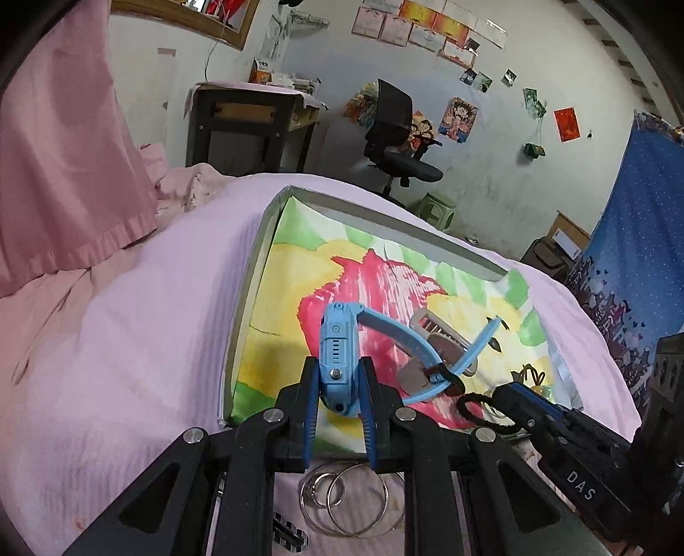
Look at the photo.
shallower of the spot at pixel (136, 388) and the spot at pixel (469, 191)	The spot at pixel (136, 388)
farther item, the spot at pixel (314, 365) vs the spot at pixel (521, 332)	The spot at pixel (521, 332)
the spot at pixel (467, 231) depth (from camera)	216 cm
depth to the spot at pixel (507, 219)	203 cm
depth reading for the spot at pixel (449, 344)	15 cm
